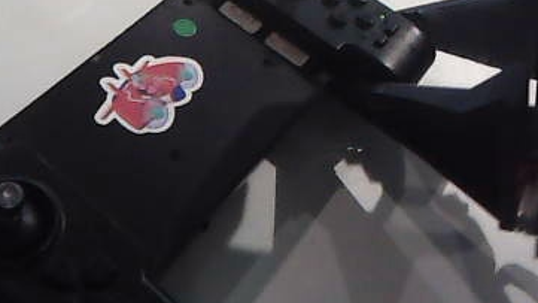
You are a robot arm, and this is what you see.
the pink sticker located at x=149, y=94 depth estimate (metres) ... 0.27
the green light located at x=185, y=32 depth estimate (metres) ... 0.29
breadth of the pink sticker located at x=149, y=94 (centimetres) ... 4
